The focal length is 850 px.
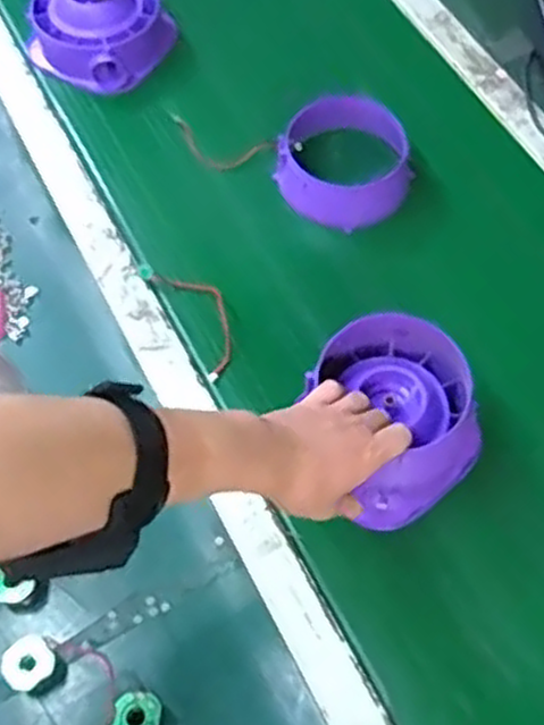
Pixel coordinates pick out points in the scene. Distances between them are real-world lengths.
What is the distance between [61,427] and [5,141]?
56.3cm

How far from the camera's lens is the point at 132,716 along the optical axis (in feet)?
1.872

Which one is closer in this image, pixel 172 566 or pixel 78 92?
pixel 172 566

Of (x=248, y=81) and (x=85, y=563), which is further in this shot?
(x=248, y=81)

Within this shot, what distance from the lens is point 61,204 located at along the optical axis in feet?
2.650

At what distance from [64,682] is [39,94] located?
571 millimetres

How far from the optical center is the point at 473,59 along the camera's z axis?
88.2 cm

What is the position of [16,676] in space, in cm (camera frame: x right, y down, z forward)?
(-16.7, 20.7, 58.2)

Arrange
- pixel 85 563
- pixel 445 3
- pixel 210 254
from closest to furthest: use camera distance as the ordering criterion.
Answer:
1. pixel 85 563
2. pixel 210 254
3. pixel 445 3

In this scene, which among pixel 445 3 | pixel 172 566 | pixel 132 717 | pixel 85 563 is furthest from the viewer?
pixel 445 3

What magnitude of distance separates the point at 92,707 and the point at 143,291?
13.26 inches

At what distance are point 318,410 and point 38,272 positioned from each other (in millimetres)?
331

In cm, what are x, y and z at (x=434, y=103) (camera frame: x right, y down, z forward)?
(17.2, -27.4, 87.7)

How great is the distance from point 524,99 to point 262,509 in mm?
510

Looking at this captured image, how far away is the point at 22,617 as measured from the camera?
0.617 metres

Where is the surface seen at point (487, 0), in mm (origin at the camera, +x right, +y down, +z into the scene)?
(242, -407, 923)

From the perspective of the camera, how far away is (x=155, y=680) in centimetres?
60.2

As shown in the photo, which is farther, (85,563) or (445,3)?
(445,3)

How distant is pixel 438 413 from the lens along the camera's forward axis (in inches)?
24.75

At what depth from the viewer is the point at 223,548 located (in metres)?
0.638

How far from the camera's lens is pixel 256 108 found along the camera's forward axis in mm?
931

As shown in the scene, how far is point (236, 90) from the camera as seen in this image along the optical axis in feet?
3.100

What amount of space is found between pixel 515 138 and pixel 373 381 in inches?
13.50
